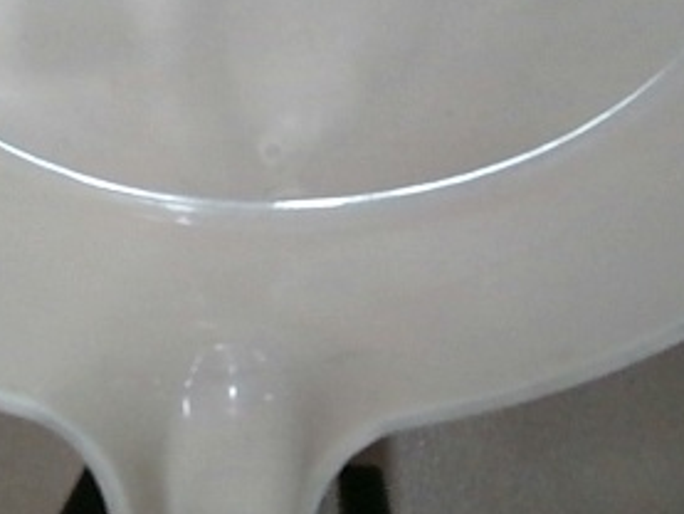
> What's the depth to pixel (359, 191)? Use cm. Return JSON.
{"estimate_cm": 19.1}
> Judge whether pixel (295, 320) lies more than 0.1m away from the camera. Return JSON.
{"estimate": true}
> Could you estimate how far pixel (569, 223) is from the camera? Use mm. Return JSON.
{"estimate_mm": 176}
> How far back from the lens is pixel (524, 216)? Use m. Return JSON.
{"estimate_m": 0.181}
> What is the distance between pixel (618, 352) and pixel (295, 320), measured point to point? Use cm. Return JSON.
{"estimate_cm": 5.5}
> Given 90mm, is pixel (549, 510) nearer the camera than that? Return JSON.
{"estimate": false}
